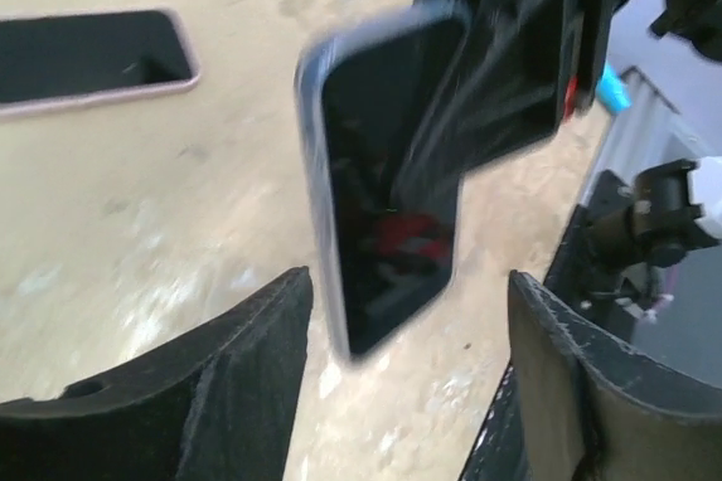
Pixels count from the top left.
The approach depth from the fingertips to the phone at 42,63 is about 25 cm.
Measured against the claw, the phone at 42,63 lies left.
